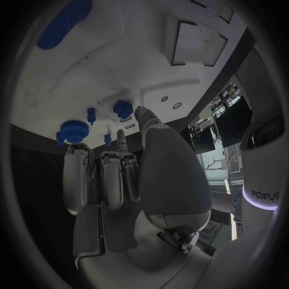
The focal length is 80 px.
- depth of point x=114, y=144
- Around 13.0 inches.
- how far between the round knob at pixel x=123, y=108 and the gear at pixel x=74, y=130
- Around 4.0 inches.
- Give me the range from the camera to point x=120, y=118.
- Around 6.2 inches.
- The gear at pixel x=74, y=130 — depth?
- Around 4.7 inches.
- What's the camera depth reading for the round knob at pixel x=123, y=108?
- Around 4.6 inches.
